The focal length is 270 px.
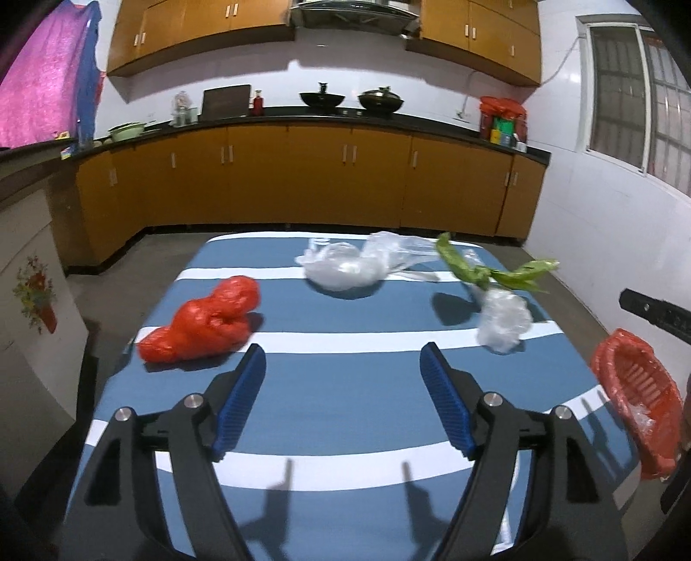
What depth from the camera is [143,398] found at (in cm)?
16.6

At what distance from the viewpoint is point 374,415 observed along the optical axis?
7.48 inches

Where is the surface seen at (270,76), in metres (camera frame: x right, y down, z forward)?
(-0.572, -1.584, 1.522)

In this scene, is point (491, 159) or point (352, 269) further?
point (491, 159)

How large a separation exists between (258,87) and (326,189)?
108.5cm

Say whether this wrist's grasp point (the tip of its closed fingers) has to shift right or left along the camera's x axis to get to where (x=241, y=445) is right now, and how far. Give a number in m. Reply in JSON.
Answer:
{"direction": "left", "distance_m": 0.074}

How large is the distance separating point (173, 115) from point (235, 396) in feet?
7.446

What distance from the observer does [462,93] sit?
1.654m

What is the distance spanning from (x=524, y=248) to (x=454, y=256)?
2128 millimetres

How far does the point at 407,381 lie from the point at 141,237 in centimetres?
214.4

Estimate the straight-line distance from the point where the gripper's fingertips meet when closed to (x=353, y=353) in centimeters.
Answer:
12.1

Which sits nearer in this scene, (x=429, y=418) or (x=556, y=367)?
(x=429, y=418)

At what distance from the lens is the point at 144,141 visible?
47.48 inches

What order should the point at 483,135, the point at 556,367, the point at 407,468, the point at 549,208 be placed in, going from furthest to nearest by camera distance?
1. the point at 483,135
2. the point at 549,208
3. the point at 556,367
4. the point at 407,468

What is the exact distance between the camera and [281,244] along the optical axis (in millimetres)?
430

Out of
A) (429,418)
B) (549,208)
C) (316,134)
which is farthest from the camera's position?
(549,208)

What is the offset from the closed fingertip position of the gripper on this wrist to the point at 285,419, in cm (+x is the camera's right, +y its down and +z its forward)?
(-4.5, 7.0, 5.0)

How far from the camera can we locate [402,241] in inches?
15.15

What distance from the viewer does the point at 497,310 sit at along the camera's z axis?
0.265 m

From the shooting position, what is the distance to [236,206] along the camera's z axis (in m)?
1.562

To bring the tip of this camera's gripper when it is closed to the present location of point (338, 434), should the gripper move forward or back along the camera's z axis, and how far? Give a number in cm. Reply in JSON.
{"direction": "forward", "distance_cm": 4.3}

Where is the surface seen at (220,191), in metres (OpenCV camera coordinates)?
(-0.795, -0.580, 1.492)

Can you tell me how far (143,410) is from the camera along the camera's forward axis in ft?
0.509

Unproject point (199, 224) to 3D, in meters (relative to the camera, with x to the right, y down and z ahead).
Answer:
(-1.031, -0.408, 1.646)

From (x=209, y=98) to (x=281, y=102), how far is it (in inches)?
23.84

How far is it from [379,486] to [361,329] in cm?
16.3
